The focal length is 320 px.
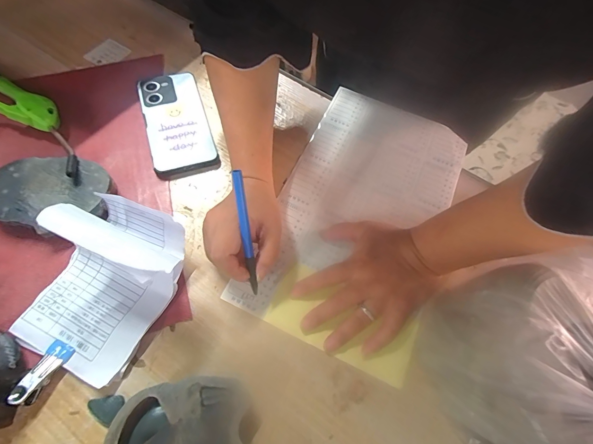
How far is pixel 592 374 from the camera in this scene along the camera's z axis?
8.51 inches

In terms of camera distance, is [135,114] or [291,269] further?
[135,114]

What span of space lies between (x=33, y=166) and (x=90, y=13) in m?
0.327

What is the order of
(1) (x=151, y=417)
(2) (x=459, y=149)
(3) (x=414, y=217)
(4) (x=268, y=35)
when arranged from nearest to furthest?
(1) (x=151, y=417)
(4) (x=268, y=35)
(3) (x=414, y=217)
(2) (x=459, y=149)

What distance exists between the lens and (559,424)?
198 millimetres

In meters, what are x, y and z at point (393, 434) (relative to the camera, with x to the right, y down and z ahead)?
(0.089, 0.194, 0.296)

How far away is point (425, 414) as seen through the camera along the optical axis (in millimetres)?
306

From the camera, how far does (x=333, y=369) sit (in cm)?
31.4

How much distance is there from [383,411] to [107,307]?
28.5 centimetres

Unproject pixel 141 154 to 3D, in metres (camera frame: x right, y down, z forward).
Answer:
(-0.200, -0.088, 0.406)

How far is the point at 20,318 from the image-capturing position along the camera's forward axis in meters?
0.302

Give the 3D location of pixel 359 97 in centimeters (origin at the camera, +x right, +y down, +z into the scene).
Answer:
(9.3, -18.3, 46.6)

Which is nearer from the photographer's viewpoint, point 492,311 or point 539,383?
point 539,383

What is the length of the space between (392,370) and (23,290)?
1.255 feet

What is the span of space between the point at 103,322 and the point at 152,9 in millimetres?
503

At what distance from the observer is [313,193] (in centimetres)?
40.1

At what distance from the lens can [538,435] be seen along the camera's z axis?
19.8 centimetres

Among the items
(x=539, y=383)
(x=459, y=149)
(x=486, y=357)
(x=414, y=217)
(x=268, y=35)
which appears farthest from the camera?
(x=459, y=149)

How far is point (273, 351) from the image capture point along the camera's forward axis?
0.320 meters

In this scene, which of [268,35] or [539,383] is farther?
[268,35]

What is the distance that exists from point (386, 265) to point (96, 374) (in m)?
0.291

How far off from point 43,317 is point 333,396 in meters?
0.290

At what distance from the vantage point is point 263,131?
353mm
